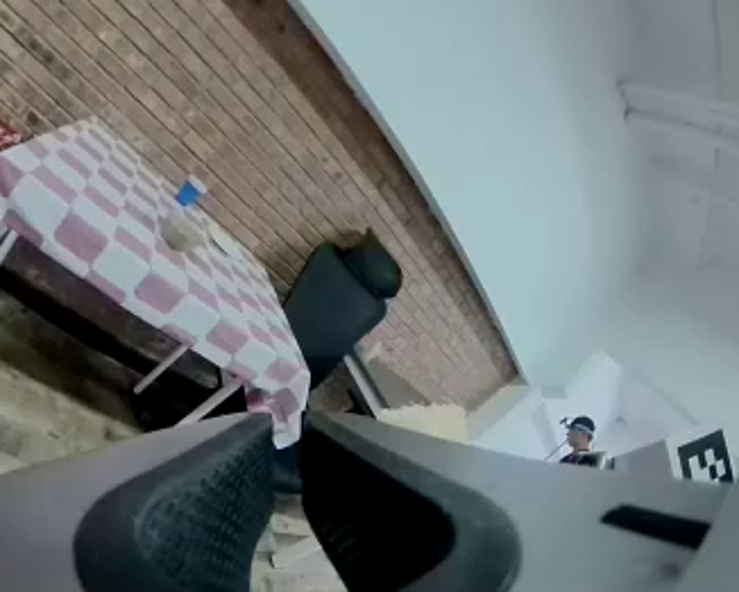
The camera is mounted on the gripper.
Prompt: From the camera's point of view, is the bowl at (182, 227) or the point at (261, 175) farther away?
Response: The point at (261, 175) is further away.

Prompt: From the camera's point of view, is the point at (377, 139) or the point at (415, 73) farther away?
Response: The point at (377, 139) is further away.

Prompt: From the camera's point of view, is the point at (431, 184) or the point at (443, 311) farther away?
Response: The point at (443, 311) is further away.

Prompt: From the camera's point of view, is the point at (422, 261) or the point at (461, 71) farther away?
Response: The point at (422, 261) is further away.

